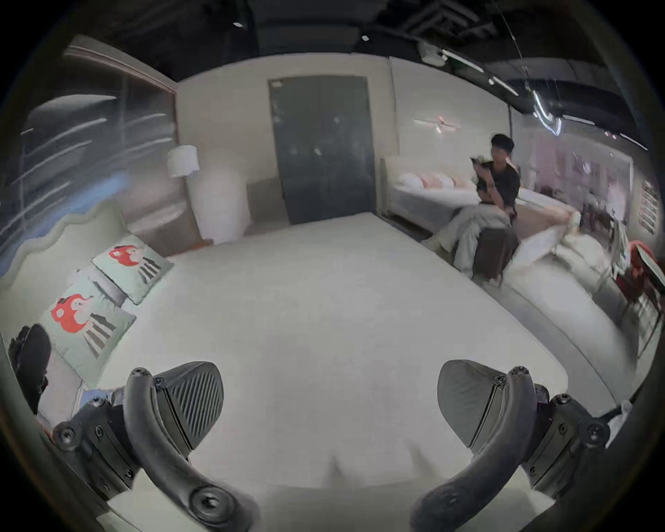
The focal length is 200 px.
> Checking: how far is the spot at (171, 312) from the spot at (325, 436)? [feet]
2.4 feet
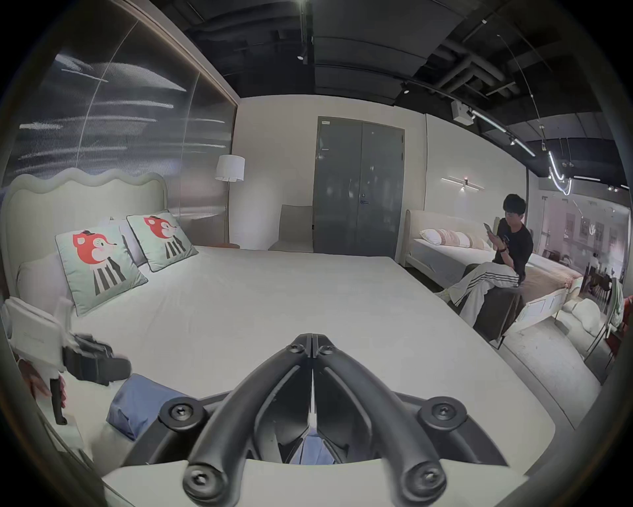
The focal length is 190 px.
> Checking: how far is the spot at (352, 318) from the spot at (320, 291)? [feet]
0.7 feet
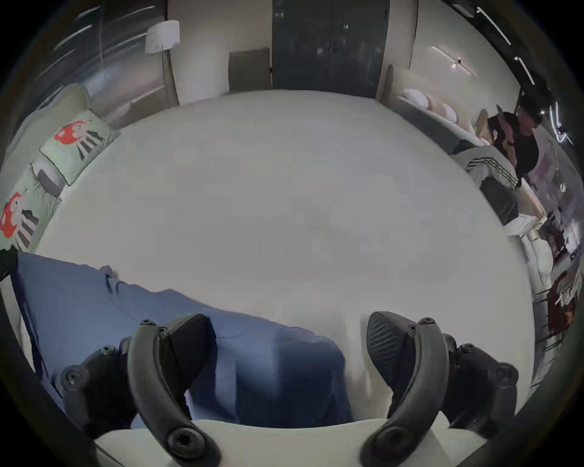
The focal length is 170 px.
> Checking: how far is the spot at (211, 110) from the spot at (224, 266)? [feet]
2.0 feet
